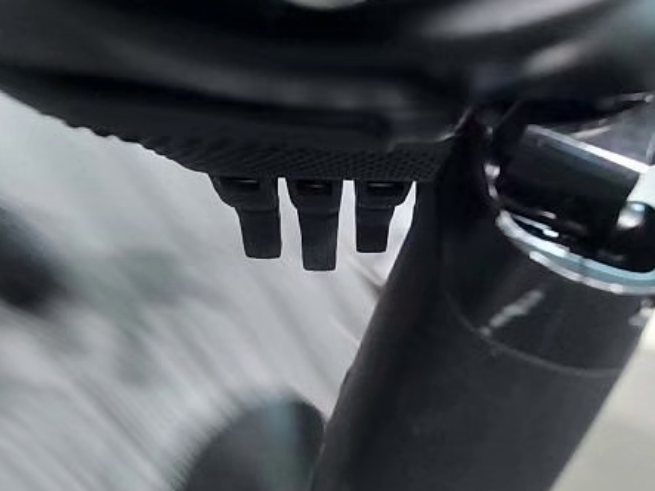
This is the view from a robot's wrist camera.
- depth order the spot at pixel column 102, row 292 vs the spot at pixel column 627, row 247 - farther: spot at pixel column 102, row 292
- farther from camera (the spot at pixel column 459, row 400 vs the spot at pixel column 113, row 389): spot at pixel column 113, row 389
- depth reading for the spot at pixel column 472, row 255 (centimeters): 6.5
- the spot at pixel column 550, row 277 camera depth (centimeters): 5.8
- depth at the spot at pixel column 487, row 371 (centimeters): 6.8
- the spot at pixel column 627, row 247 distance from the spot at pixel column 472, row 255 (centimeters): 2.4
